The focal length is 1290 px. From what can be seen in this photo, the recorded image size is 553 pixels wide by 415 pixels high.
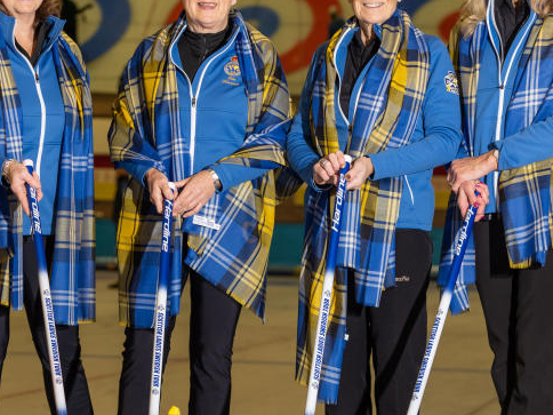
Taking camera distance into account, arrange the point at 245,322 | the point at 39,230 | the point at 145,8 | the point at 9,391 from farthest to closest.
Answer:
the point at 145,8
the point at 245,322
the point at 9,391
the point at 39,230

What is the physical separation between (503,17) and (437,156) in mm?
473

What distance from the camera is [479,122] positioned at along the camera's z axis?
12.0ft

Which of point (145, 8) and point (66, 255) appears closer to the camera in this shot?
point (66, 255)

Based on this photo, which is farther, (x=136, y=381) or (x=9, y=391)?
(x=9, y=391)

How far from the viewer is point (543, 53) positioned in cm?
358

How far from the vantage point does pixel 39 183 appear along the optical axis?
354 centimetres

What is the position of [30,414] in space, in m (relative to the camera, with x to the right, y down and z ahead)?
(-1.09, 0.92, 5.69)

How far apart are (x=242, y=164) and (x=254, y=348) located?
5319 millimetres

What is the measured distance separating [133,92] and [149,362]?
31.4 inches

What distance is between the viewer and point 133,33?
23253 mm

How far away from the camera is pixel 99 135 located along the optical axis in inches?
888

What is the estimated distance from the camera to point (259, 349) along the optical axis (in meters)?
8.79

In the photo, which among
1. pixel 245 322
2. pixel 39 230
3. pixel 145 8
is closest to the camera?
pixel 39 230

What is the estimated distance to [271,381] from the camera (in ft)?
23.2

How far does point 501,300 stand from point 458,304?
13 centimetres

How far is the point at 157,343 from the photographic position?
136 inches

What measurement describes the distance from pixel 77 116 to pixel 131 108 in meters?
0.19

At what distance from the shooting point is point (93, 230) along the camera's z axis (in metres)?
3.91

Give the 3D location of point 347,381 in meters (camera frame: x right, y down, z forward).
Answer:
(0.21, 0.50, 3.72)

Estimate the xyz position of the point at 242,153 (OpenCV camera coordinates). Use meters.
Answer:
(-0.10, -0.15, 3.68)

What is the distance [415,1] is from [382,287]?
19.7 metres

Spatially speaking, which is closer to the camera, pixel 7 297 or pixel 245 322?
pixel 7 297
